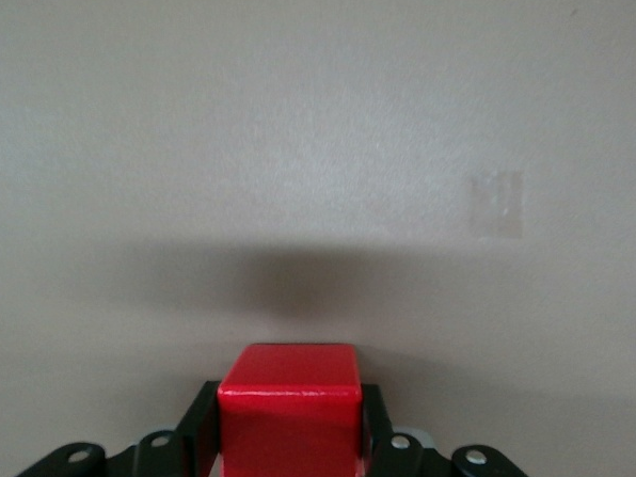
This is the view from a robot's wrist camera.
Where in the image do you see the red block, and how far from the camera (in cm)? (x=289, y=416), 13.8 centimetres
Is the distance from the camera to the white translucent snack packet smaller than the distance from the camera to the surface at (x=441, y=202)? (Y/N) No white translucent snack packet visible
